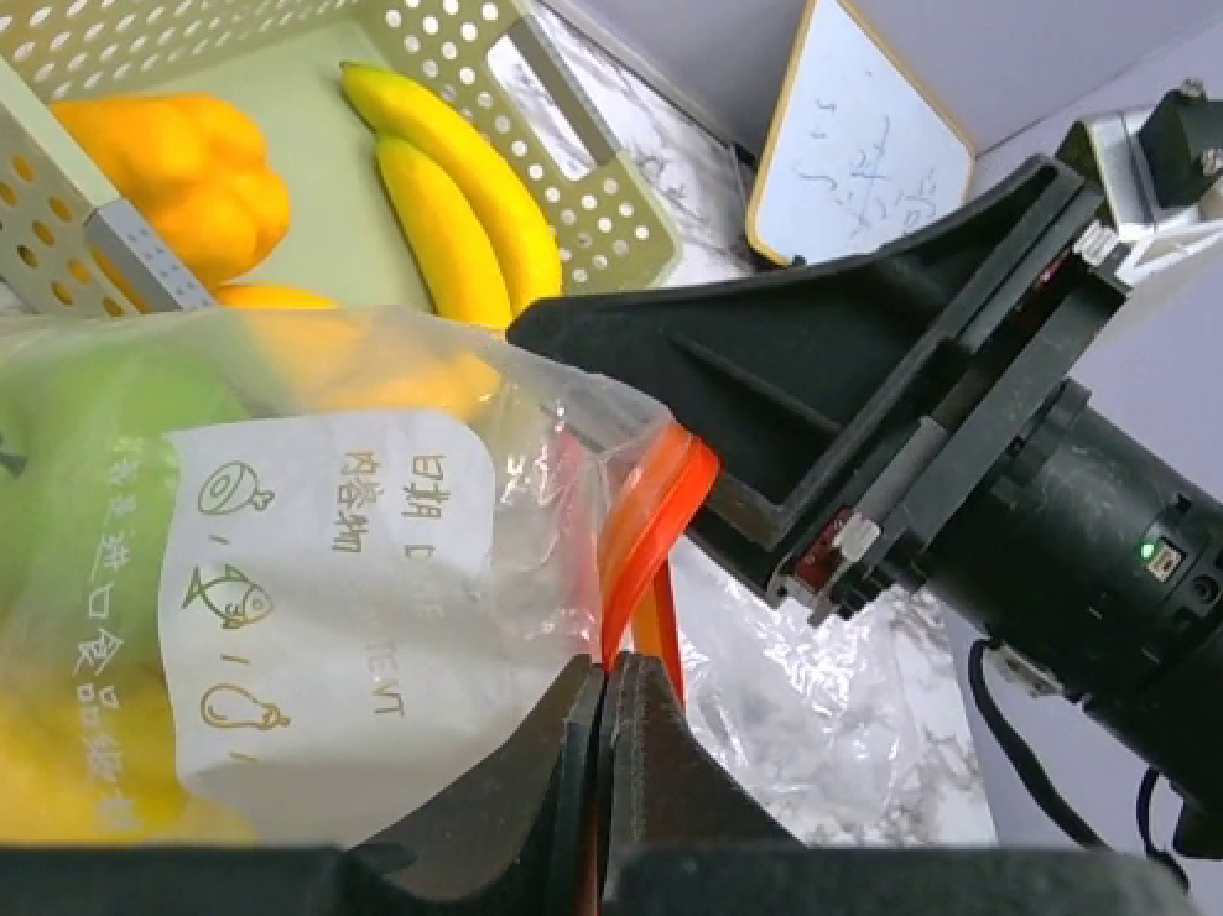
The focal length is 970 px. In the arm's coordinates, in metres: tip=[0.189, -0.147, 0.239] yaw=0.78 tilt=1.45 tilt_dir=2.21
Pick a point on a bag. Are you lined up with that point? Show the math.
Bag: pixel (216, 578)
Where the gripper would land if it went straight down: (56, 880)
Error right in the image: about -0.048 m, after correcting for the viewing angle (in raw pixels, the point is right of the landing spot)
Error up in the image: about 0.011 m
Image right, in the arm's axes = (cos(yaw), sin(yaw)) = (cos(0.78), sin(0.78)) = (0.711, 0.703)
Image up, in the arm's axes = (-sin(yaw), cos(yaw)) = (-0.703, 0.711)
Move = error right * image right + error up * image up = -0.048 * (0.711, 0.703) + 0.011 * (-0.703, 0.711) = (-0.042, -0.026) m
Goal = tip + move = (0.189, -0.147) + (-0.042, -0.026) = (0.147, -0.173) m
Distance to move = sqrt((-0.042)^2 + (-0.026)^2) = 0.049 m
Lined up (within 0.02 m)? 0.049 >= 0.02, so no
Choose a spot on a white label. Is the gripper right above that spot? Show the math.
White label: pixel (337, 664)
Where the gripper would land if it went straight down: (56, 880)
Error right in the image: about -0.031 m, after correcting for the viewing angle (in raw pixels, the point is right of the landing spot)
Error up in the image: about 0.000 m
Image right, in the arm's axes = (cos(yaw), sin(yaw)) = (cos(0.78), sin(0.78)) = (0.711, 0.703)
Image up, in the arm's axes = (-sin(yaw), cos(yaw)) = (-0.703, 0.711)
Move = error right * image right + error up * image up = -0.031 * (0.711, 0.703) + 0.000 * (-0.703, 0.711) = (-0.022, -0.022) m
Goal = tip + move = (0.189, -0.147) + (-0.022, -0.022) = (0.167, -0.169) m
Distance to move = sqrt((-0.022)^2 + (-0.022)^2) = 0.031 m
Lined up (within 0.02 m)? 0.031 >= 0.02, so no
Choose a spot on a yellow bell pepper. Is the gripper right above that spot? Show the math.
Yellow bell pepper: pixel (184, 157)
Where the gripper would land if it went straight down: (56, 880)
Error right in the image: about -0.048 m, after correcting for the viewing angle (in raw pixels, the point is right of the landing spot)
Error up in the image: about 0.198 m
Image right, in the arm's axes = (cos(yaw), sin(yaw)) = (cos(0.78), sin(0.78)) = (0.711, 0.703)
Image up, in the arm's axes = (-sin(yaw), cos(yaw)) = (-0.703, 0.711)
Move = error right * image right + error up * image up = -0.048 * (0.711, 0.703) + 0.198 * (-0.703, 0.711) = (-0.173, 0.107) m
Goal = tip + move = (0.189, -0.147) + (-0.173, 0.107) = (0.016, -0.040) m
Distance to move = sqrt((-0.173)^2 + 0.107^2) = 0.203 m
Lined up (within 0.02 m)? 0.203 >= 0.02, so no
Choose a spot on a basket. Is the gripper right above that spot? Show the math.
Basket: pixel (256, 28)
Where the gripper would land if it went straight down: (56, 880)
Error right in the image: about -0.025 m, after correcting for the viewing angle (in raw pixels, the point is right of the landing spot)
Error up in the image: about 0.354 m
Image right, in the arm's axes = (cos(yaw), sin(yaw)) = (cos(0.78), sin(0.78)) = (0.711, 0.703)
Image up, in the arm's axes = (-sin(yaw), cos(yaw)) = (-0.703, 0.711)
Move = error right * image right + error up * image up = -0.025 * (0.711, 0.703) + 0.354 * (-0.703, 0.711) = (-0.267, 0.234) m
Goal = tip + move = (0.189, -0.147) + (-0.267, 0.234) = (-0.078, 0.087) m
Distance to move = sqrt((-0.267)^2 + 0.234^2) = 0.355 m
Lined up (within 0.02 m)? 0.355 >= 0.02, so no
